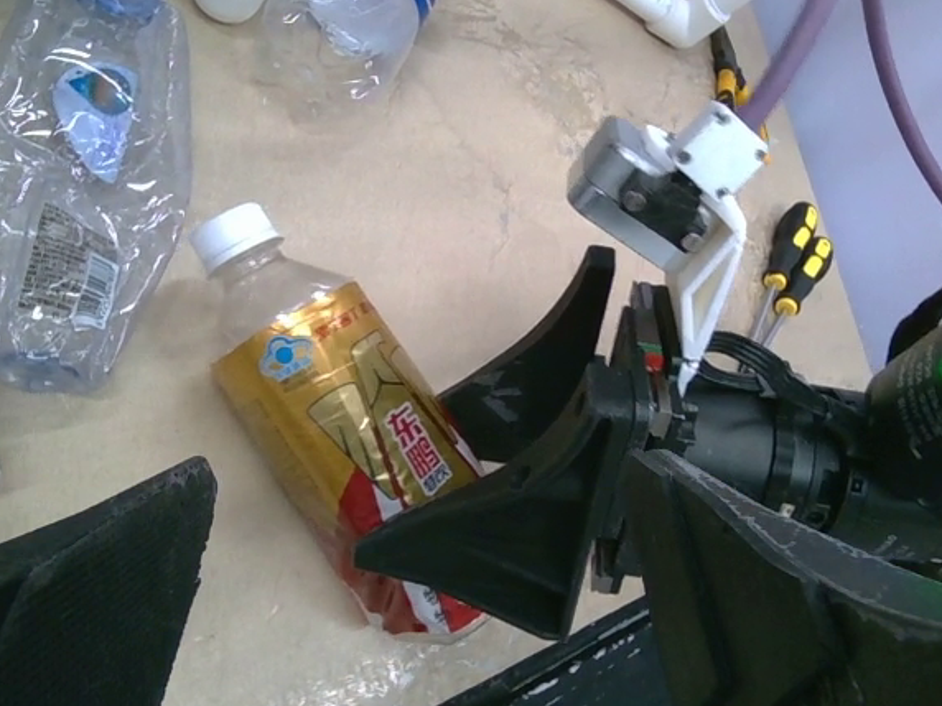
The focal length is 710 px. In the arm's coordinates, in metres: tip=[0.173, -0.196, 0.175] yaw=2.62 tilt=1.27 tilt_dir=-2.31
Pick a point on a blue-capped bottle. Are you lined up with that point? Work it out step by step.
Blue-capped bottle: pixel (343, 17)
Where the gripper would land if lowered straight down: (195, 532)
Gap right in the picture ≈ 0.019 m
Gap up in the picture ≈ 0.223 m
Picture right, in the arm's axes = (cos(yaw), sin(yaw)) = (cos(2.62), sin(2.62)) = (-0.867, 0.498)
Picture up, in the arm's axes = (-sin(yaw), cos(yaw)) = (-0.498, -0.867)
Move = gap right × picture right + gap up × picture up = 0.019 × (-0.867, 0.498) + 0.223 × (-0.498, -0.867) = (-0.128, -0.184) m
Target = tip + move = (0.173, -0.196) + (-0.128, -0.184) = (0.045, -0.380) m
Length of the move = √((-0.128)² + (-0.184)²) = 0.224 m
Lined up (within 0.02 m)? 0.224 ≥ 0.02, so no
